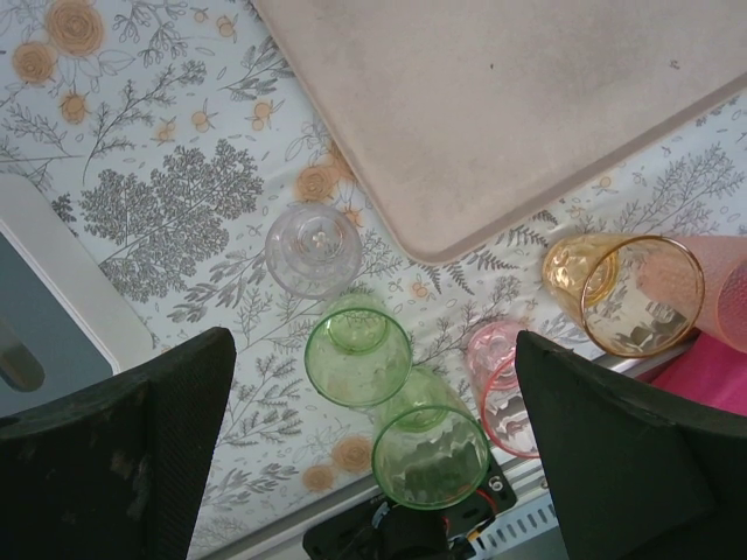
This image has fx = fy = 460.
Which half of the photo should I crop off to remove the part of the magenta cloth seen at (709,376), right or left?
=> right
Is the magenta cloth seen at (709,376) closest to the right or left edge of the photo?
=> right
